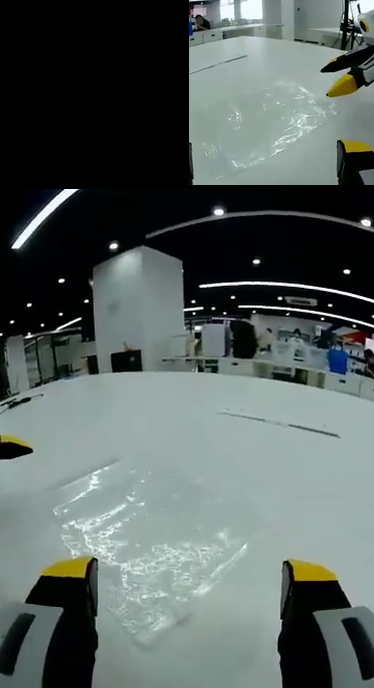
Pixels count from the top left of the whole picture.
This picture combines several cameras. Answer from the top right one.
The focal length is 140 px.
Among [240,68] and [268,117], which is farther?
[240,68]

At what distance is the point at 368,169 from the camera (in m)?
0.068

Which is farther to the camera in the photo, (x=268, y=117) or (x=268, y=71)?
(x=268, y=71)

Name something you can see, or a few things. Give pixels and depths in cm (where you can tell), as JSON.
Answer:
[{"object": "long thin strip", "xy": [214, 63], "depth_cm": 51.8}, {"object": "clear plastic zip bag", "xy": [270, 121]}]

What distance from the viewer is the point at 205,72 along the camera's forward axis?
43.8cm

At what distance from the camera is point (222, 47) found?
2.650 feet

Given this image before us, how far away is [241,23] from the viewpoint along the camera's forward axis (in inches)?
159.10

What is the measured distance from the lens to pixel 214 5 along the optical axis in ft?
16.510

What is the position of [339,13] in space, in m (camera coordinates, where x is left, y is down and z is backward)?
(-1.813, -2.283, -3.503)

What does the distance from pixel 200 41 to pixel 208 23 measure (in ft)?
4.742

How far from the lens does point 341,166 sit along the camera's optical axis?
84 mm

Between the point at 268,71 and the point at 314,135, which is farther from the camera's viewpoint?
the point at 268,71

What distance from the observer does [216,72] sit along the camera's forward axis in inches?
17.29

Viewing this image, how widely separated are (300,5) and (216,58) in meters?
4.507

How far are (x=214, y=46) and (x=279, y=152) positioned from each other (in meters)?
0.879

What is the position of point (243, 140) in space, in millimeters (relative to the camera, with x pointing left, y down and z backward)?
(56, 75, -204)

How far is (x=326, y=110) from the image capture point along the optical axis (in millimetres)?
276

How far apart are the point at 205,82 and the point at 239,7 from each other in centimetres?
583.6
